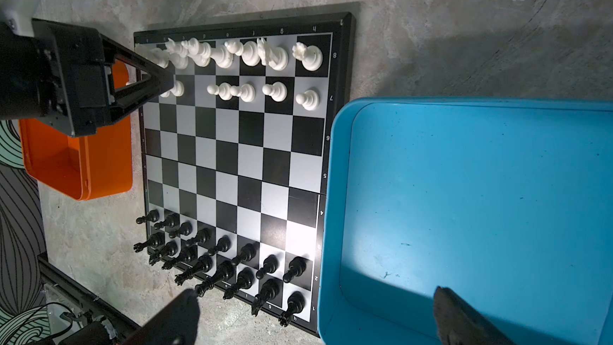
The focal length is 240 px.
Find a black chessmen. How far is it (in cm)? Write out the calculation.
Location: (299, 265)
Endpoints: (283, 280), (304, 259)
Span in pixels = √((304 − 283)² + (280 − 259)²) = 30 px
Physical span ≈ 2.8 cm
Distance = focal length × physical span / span in pixels = 240 × 2.8 / 30 = 22.4 cm
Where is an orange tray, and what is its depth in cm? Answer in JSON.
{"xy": [82, 166], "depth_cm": 31.0}
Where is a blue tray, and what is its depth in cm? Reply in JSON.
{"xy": [483, 197], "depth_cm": 17.8}
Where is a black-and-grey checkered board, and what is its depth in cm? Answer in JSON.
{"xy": [235, 162], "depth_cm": 25.5}
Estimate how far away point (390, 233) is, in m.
0.210
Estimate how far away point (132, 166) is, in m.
0.365
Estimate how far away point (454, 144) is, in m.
0.181
